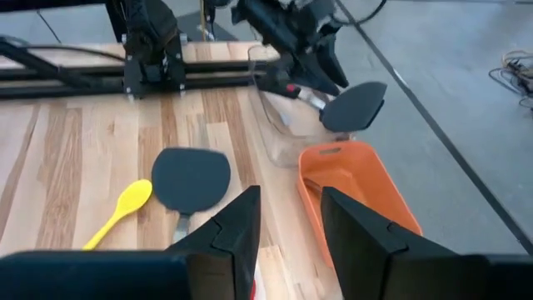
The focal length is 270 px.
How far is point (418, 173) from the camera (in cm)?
170.3
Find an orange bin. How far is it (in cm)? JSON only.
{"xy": [341, 165], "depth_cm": 52.8}
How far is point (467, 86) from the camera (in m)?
2.37
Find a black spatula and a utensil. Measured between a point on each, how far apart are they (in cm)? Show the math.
Black spatula: at (191, 172), depth: about 45.9 cm
Utensil: at (134, 197), depth: about 43.4 cm
Gap across the image: about 9.4 cm
Depth gap = 45.9 - 43.4 = 2.5 cm
Straight-line distance = sqrt(gap across the image^2 + depth gap^2) = sqrt(9.4^2 + 2.5^2) = 9.7 cm
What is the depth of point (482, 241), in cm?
148.5
